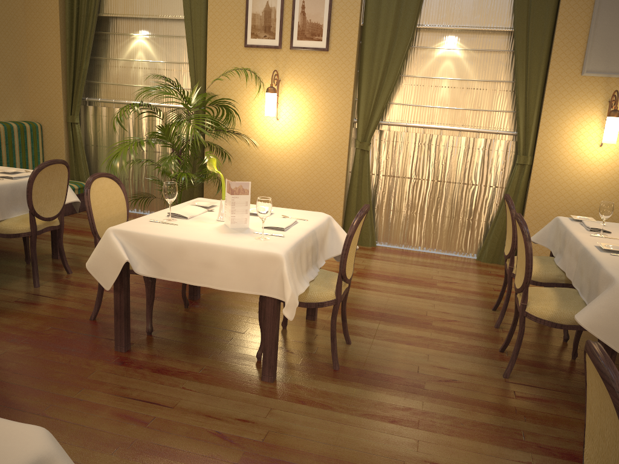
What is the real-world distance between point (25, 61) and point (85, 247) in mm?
2844

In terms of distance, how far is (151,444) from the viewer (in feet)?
7.70

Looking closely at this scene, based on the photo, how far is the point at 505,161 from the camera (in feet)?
17.9

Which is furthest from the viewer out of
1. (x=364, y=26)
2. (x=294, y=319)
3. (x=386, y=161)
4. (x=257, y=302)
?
(x=386, y=161)

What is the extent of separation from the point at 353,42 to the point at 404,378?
3.62 metres

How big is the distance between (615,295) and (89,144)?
6.03m

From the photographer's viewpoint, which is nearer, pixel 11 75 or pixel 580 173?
pixel 580 173

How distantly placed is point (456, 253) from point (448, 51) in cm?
209

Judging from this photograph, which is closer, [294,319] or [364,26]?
[294,319]

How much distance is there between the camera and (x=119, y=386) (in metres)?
2.78

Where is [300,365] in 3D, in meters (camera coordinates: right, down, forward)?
(-0.05, 0.78, 3.14)

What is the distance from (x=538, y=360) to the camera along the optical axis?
3.42 metres

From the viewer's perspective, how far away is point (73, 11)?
6182mm

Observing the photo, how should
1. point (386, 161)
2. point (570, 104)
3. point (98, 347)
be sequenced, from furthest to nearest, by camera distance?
point (386, 161) > point (570, 104) > point (98, 347)

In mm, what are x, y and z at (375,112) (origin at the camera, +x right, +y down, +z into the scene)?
(685, -1235, 5546)

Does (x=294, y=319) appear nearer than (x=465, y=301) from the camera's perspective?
Yes

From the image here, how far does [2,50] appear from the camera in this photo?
6.08 metres

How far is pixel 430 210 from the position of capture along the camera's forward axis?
5752mm

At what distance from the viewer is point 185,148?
238 inches

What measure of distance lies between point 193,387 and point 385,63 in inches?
152

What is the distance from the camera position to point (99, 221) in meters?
3.43

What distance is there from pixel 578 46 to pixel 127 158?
16.5ft

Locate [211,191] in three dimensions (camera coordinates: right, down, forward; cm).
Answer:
(-113, -46, 619)
